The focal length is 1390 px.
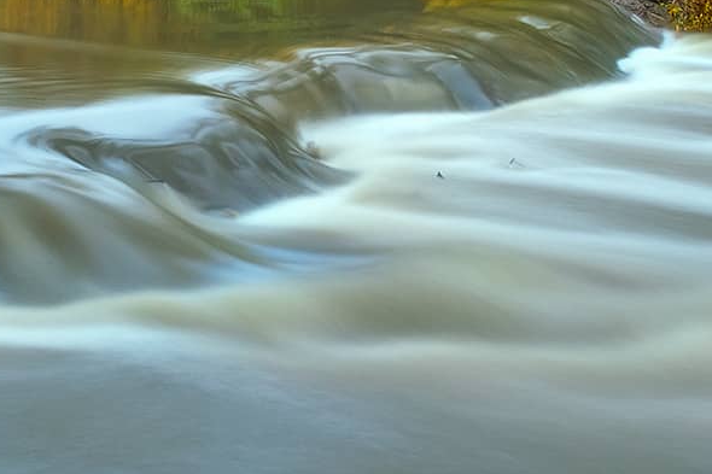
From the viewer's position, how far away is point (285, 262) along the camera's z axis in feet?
22.3

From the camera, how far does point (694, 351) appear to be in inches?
234

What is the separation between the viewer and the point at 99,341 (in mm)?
5598

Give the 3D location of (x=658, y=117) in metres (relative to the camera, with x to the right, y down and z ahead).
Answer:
(2.23, -0.90, 10.63)

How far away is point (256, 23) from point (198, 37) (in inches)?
42.8

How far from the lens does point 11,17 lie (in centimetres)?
1311

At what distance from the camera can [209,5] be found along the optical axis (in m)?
14.4

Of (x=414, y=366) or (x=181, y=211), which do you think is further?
(x=181, y=211)

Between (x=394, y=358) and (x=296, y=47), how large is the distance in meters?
5.92

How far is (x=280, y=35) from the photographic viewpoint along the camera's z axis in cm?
1213

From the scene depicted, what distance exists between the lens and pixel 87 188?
675 centimetres

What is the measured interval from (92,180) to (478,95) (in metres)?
4.51

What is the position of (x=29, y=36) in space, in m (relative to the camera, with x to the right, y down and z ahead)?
(-2.80, -1.72, 11.70)

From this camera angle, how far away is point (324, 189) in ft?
26.9

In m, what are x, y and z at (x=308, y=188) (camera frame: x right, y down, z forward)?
(-0.28, -0.28, 8.16)

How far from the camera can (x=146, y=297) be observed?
6.14m

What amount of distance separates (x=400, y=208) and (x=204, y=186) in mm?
1134

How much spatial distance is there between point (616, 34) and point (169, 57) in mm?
4814

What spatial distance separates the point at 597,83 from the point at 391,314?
244 inches
